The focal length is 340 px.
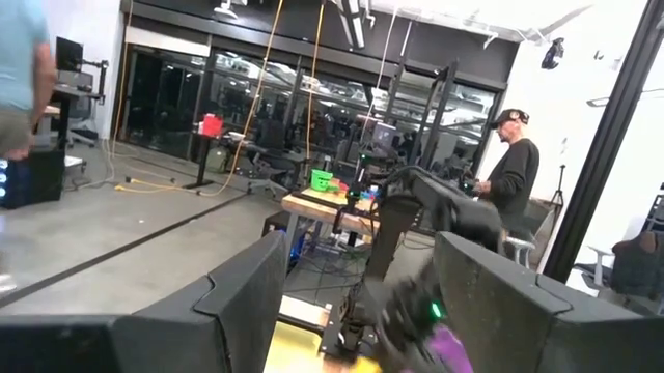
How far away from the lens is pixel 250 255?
8.5 cm

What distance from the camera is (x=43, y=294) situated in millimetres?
1971

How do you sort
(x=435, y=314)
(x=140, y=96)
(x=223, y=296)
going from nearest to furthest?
(x=223, y=296)
(x=435, y=314)
(x=140, y=96)

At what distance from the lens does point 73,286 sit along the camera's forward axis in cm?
209.9

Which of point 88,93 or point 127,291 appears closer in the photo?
point 127,291

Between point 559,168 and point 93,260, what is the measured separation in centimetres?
468.6

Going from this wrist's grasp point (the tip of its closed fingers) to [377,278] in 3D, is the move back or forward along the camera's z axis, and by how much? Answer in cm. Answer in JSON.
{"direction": "forward", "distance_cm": 61.4}

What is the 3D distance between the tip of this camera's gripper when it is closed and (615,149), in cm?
72.4

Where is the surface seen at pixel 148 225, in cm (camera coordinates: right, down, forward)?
(-180.6, 34.7, 326.1)

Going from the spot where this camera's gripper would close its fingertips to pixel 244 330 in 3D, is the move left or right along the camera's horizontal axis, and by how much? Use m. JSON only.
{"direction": "left", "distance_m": 0.029}

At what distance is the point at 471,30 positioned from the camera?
4394 millimetres

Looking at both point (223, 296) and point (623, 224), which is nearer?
point (223, 296)

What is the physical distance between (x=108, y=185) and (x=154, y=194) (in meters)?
0.518

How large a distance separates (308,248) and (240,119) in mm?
2839

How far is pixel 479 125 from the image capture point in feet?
15.898

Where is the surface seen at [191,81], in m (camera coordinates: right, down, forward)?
(-2.170, -1.653, 5.092)

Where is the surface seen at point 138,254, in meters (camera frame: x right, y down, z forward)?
(-1.577, 0.521, 2.694)

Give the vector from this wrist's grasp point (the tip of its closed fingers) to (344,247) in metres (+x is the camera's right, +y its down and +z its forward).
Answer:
(0.095, 0.535, 3.145)

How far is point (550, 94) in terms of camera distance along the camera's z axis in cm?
400.5

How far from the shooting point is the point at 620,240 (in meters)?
3.515

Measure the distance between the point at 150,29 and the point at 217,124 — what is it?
1845 mm

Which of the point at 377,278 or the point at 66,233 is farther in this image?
the point at 66,233

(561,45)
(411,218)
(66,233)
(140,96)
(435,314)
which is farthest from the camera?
(140,96)

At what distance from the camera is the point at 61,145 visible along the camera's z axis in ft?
10.870

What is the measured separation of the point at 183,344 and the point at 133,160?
615.3cm

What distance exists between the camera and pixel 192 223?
3590mm

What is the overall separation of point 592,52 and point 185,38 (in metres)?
5.274
